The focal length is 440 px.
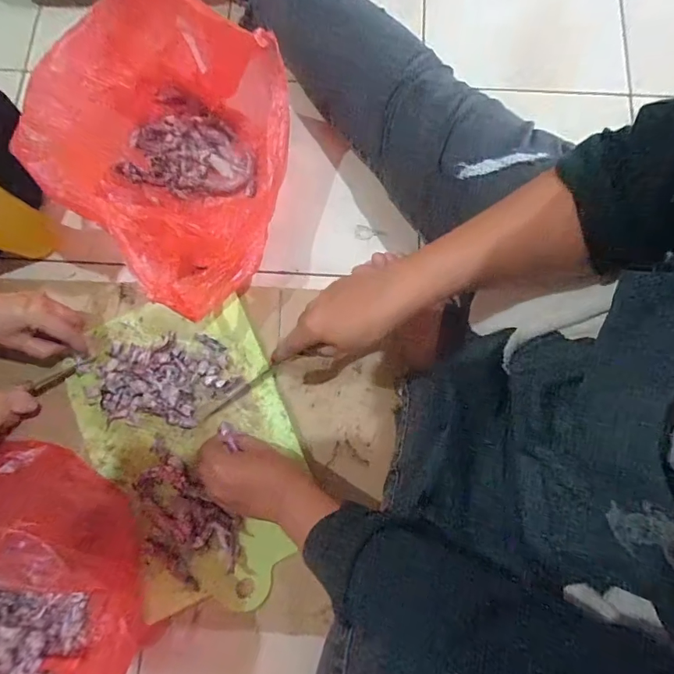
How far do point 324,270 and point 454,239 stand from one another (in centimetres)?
25.0

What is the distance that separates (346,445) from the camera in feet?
1.747

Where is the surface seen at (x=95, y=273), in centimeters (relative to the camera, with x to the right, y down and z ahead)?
(-33.4, -8.8, 59.5)

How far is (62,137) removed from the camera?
46.9 centimetres

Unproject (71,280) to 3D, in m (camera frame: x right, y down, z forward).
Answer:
(-0.363, -0.078, 0.587)

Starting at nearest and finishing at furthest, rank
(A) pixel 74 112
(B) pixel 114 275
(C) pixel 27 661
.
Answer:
1. (C) pixel 27 661
2. (A) pixel 74 112
3. (B) pixel 114 275

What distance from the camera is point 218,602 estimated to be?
49.3cm

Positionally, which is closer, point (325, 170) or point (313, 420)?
point (313, 420)

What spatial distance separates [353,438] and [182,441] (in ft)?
0.681

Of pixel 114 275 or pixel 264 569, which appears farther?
pixel 114 275

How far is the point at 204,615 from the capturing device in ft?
1.602

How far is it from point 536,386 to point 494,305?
3.53 inches

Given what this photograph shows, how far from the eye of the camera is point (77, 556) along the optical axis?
1.217 feet

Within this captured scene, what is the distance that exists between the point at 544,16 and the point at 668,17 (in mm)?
217

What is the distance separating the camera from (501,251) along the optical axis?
36.6 cm

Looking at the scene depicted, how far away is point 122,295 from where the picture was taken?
0.573 m

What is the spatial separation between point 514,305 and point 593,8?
628 millimetres

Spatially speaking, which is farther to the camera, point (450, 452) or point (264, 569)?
point (264, 569)

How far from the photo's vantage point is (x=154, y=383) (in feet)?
1.741

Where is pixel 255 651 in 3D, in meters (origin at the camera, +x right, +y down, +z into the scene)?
(-0.090, 0.346, 0.485)

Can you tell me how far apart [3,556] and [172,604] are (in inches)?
7.60

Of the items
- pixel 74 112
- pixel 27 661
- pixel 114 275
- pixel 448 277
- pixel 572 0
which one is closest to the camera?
pixel 448 277

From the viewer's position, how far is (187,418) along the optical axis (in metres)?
0.533
